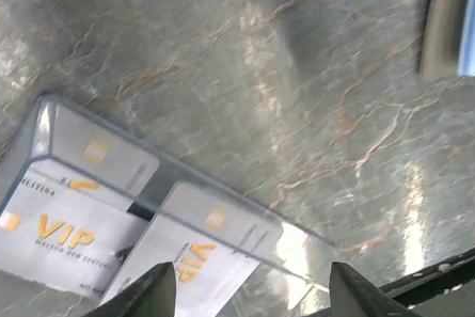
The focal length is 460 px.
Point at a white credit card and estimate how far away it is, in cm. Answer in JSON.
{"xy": [63, 237], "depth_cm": 21.9}
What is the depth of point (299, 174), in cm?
25.4
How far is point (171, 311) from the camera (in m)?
0.14
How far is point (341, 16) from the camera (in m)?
0.21
